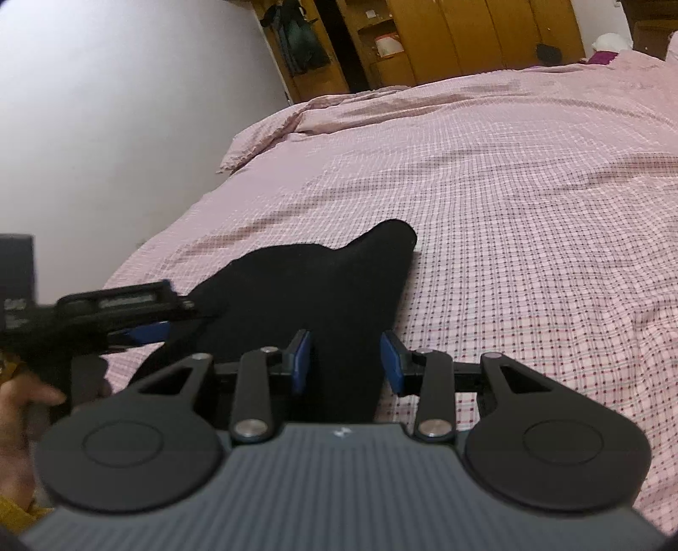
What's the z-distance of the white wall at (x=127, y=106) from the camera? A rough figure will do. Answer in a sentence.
The white wall at (x=127, y=106) has a depth from the camera of 1606 millimetres.

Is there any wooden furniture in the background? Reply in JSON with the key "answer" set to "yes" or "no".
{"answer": "yes"}

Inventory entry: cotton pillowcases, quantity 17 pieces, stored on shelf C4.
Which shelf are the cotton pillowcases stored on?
The cotton pillowcases are stored on shelf C4.

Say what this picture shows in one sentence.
The picture shows a gripper in front of a black cloth item on a bed with a pink checked cover in a room with wooden cupboards.

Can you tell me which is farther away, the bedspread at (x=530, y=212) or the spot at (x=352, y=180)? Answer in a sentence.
Looking at the bedspread at (x=530, y=212) and the spot at (x=352, y=180), the one further back is the spot at (x=352, y=180).

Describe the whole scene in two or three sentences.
A black gripper with blue-tipped parts is in front of a dark, soft-looking cloth item on a bed with a pink checked cover. A hand is partly visible at the left edge. Behind the bed are pale walls and wooden cupboards, with a dark garment hanging at the top left.

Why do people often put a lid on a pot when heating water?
A lid keeps heat in, so the water boils sooner.

